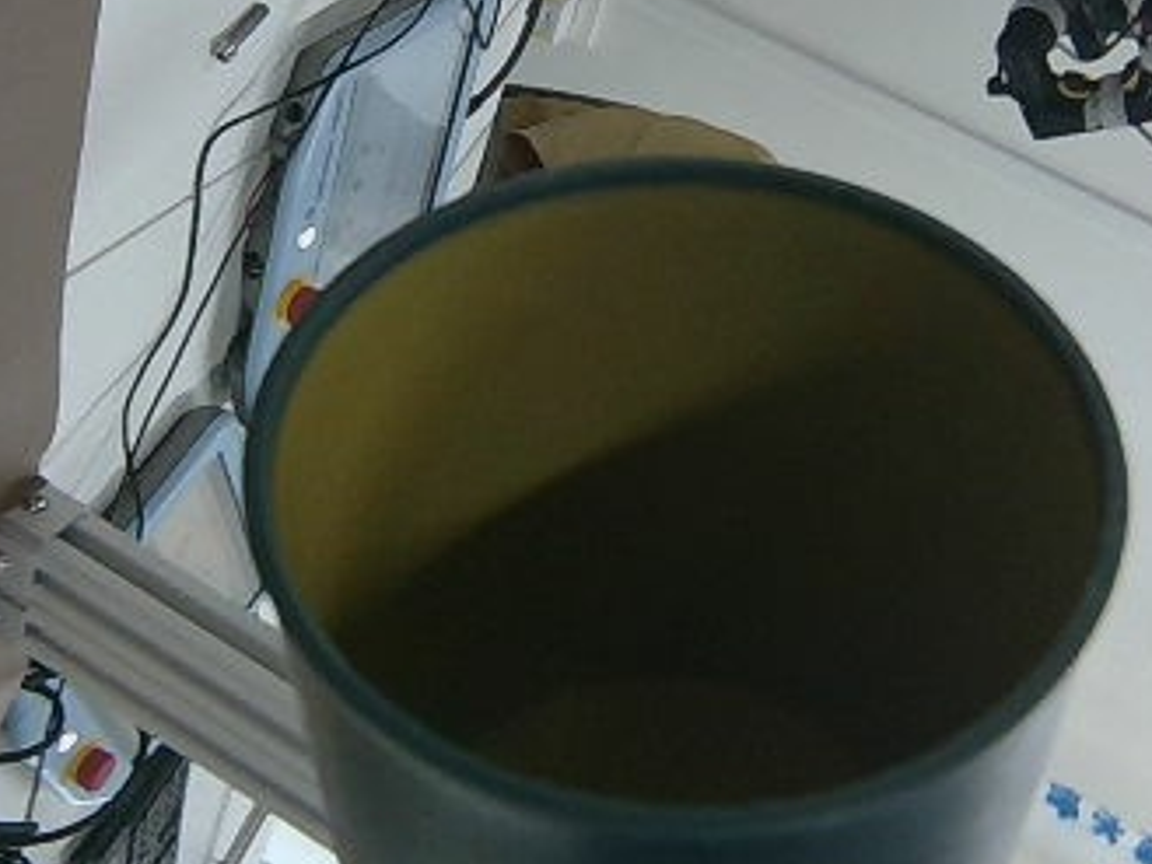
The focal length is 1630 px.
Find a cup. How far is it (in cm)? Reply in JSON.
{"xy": [726, 774], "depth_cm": 20.4}
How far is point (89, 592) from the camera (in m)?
0.641
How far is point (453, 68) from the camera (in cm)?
112.2
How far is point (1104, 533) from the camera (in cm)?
14.1
